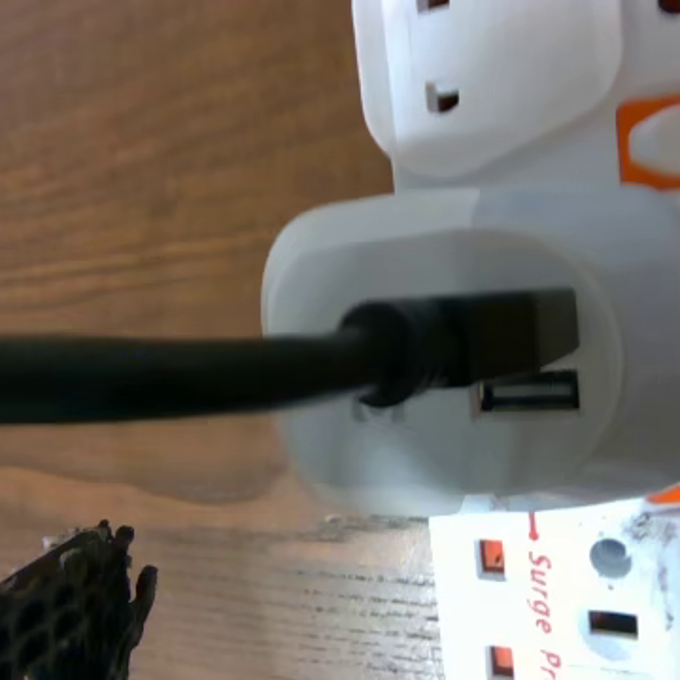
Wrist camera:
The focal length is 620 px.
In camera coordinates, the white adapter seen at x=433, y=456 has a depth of 87 mm.
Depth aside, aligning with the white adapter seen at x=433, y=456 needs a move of 3 mm to the right and 20 mm up.
